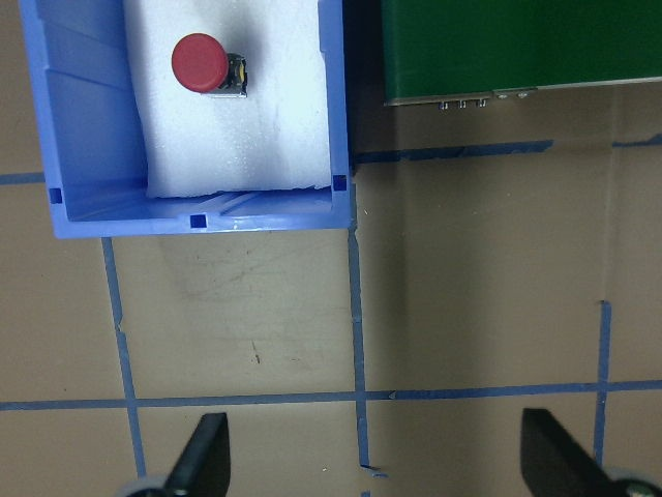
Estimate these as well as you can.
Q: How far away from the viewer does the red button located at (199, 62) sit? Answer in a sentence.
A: The distance from the camera to the red button located at (199, 62) is 32.4 cm.
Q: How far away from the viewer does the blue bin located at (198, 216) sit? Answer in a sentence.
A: The distance from the camera to the blue bin located at (198, 216) is 31.7 cm.
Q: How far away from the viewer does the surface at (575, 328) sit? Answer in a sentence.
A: The distance from the camera to the surface at (575, 328) is 46.6 cm.
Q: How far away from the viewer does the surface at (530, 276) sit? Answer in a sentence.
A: The distance from the camera to the surface at (530, 276) is 45.7 cm.
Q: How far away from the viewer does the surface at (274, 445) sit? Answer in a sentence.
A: The distance from the camera to the surface at (274, 445) is 50.7 cm.
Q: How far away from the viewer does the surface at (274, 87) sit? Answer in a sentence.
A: The distance from the camera to the surface at (274, 87) is 40.0 cm.
